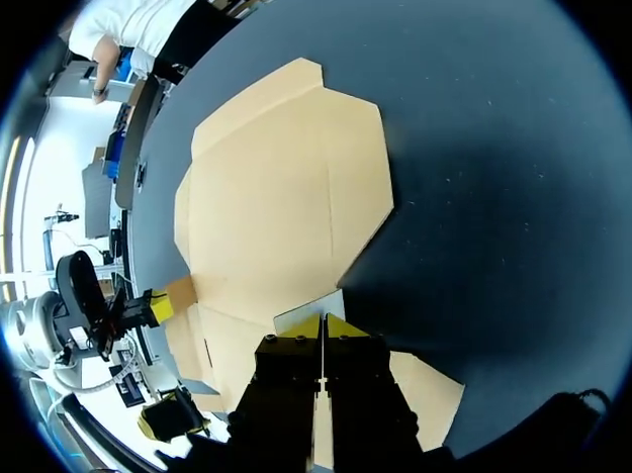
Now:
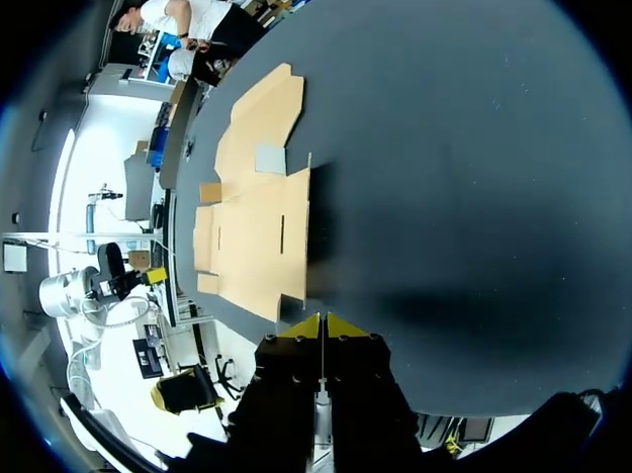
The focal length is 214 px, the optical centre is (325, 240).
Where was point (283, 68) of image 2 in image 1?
[301, 68]
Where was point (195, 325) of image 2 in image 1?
hidden
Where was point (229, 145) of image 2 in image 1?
[193, 205]
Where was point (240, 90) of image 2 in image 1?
[206, 100]
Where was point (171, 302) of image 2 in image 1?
[143, 340]
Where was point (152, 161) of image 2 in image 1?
[108, 172]
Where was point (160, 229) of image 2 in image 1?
[120, 259]
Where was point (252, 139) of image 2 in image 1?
[241, 220]
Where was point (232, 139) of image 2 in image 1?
[197, 197]
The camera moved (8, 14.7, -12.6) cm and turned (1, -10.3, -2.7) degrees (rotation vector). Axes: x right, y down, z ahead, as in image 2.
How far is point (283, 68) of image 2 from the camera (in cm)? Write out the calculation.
Match in image 1: (301, 68)
Lens distortion: too large to triangulate
Estimated depth ~ 26.2 cm
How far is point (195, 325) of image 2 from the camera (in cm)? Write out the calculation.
Match in image 1: hidden, so can't triangulate
Estimated depth ~ 275.3 cm
